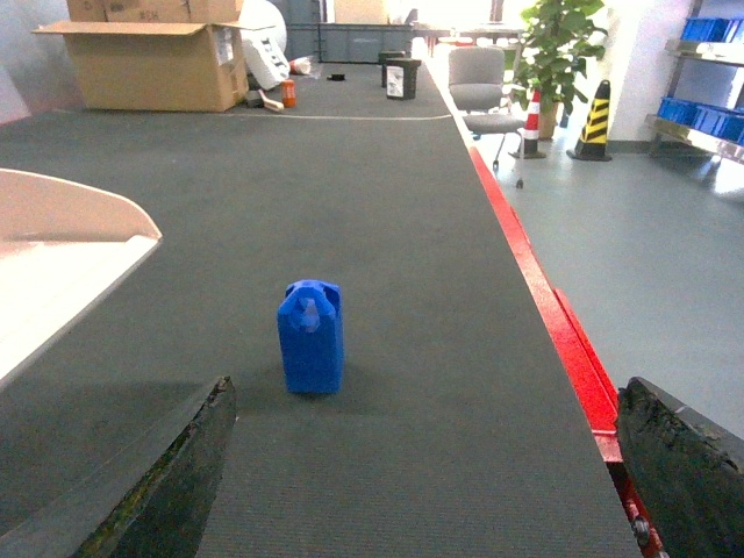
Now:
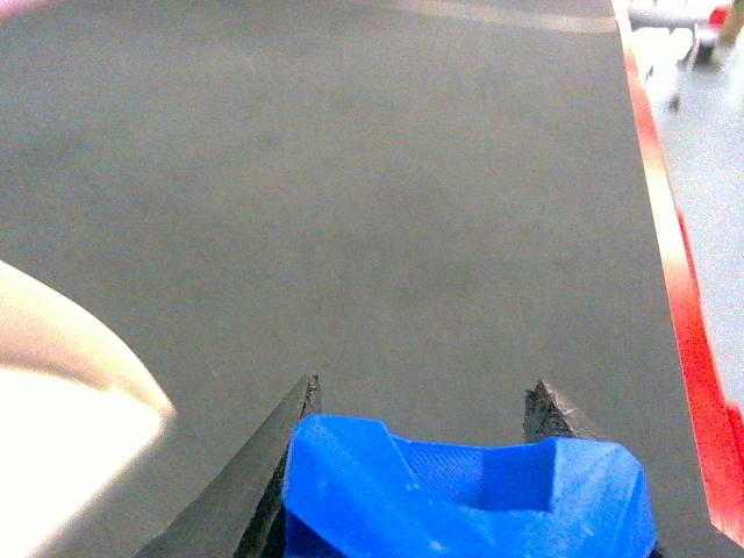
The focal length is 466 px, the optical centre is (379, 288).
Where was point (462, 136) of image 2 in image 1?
[353, 185]
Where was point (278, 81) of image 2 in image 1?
[200, 169]
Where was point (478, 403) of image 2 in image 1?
[396, 309]
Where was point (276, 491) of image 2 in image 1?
on the gripper
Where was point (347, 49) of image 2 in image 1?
[251, 146]
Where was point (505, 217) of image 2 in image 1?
[394, 223]
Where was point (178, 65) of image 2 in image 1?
[110, 167]
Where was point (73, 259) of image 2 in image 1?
hidden
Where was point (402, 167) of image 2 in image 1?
[313, 206]
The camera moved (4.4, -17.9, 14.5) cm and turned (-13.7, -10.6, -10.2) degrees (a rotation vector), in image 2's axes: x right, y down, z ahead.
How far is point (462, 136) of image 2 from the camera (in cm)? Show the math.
Match in image 1: (353, 185)
Lens distortion: small
Without the rotation = (353, 185) rotated by (13.7, 10.6, 10.2) degrees = (472, 62)
Disparity in y = 62 − 136 = -74 px
Pixels from centre = 62 − 288 = -226 px
Depth = (focal length × move down − pixels from centre × move ahead) / disparity = (466 × (-17.9) − (-226) × 14.5) / (-74) = (-8341.4 − (-3277)) / (-74) = -5064.4 / (-74) = 68.4 cm
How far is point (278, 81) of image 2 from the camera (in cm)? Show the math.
Match in image 1: (200, 169)
Lens distortion: small
Without the rotation = (200, 169) rotated by (13.7, 10.6, 10.2) degrees = (315, 25)
Disparity in y = 25 − 81 = -56 px
Pixels from centre = 25 − 288 = -263 px
Depth = (focal length × move down − pixels from centre × move ahead) / disparity = (466 × (-17.9) − (-263) × 14.5) / (-56) = (-8341.4 − (-3813.5)) / (-56) = -4527.9 / (-56) = 80.9 cm
